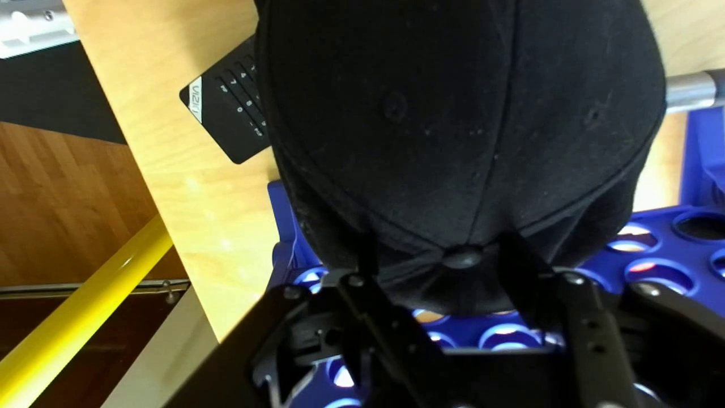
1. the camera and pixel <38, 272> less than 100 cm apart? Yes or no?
No.
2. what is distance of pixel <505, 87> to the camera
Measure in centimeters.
12.2 cm, roughly.
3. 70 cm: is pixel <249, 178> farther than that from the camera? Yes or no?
No.
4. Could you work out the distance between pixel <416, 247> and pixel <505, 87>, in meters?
About 0.060 m apart.
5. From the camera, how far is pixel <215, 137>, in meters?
Its depth is about 0.259 m.
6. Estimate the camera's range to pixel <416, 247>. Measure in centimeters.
Roughly 14.7 cm from the viewpoint.
